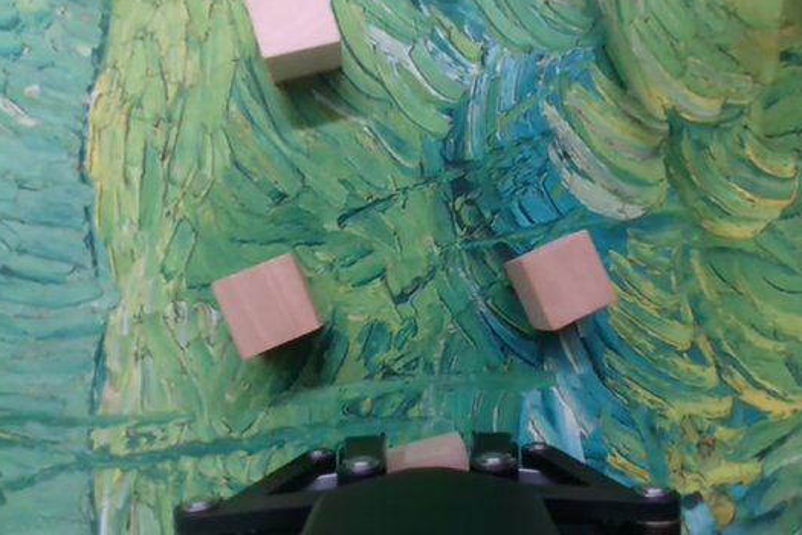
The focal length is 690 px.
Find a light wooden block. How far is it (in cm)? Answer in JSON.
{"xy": [291, 12], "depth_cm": 25.8}
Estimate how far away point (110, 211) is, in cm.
27.4
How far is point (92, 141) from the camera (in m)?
0.275
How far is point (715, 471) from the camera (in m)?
0.293
